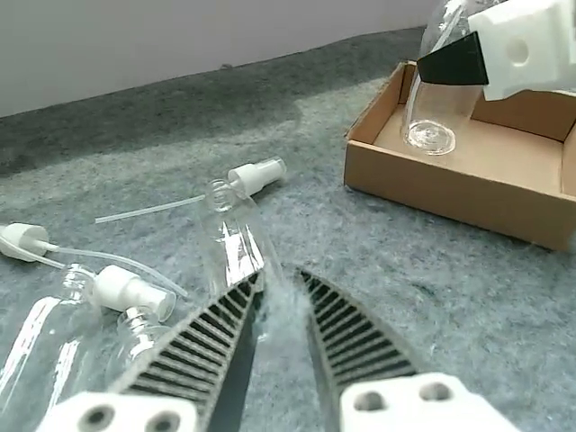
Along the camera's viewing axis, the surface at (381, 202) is 0.299 m out.
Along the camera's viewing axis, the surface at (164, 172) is 0.326 m out.
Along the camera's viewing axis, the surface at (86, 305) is 0.232 m out.
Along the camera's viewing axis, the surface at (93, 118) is 0.384 m out.
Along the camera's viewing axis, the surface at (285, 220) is 0.286 m out.
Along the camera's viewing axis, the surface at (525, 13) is 0.155 m out.
